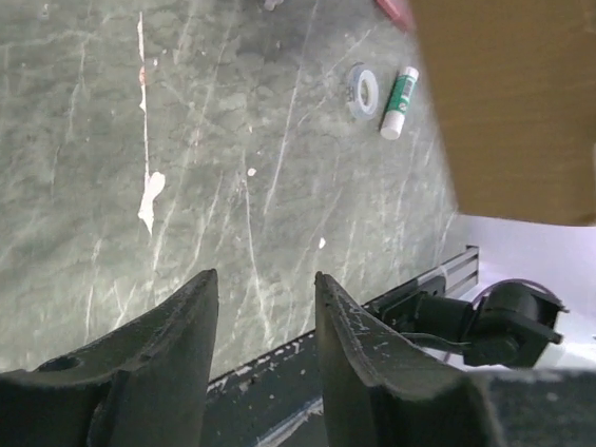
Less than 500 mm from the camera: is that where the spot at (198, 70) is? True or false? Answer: true
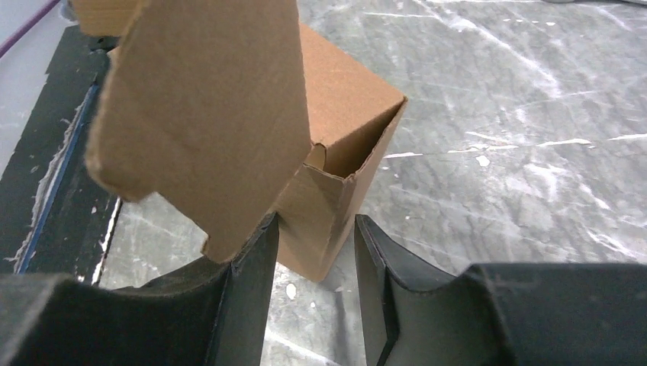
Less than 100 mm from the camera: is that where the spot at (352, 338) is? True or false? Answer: false
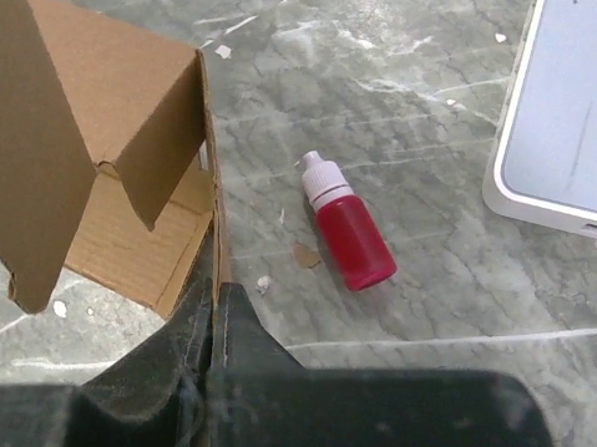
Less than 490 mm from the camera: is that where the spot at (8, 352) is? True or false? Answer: true
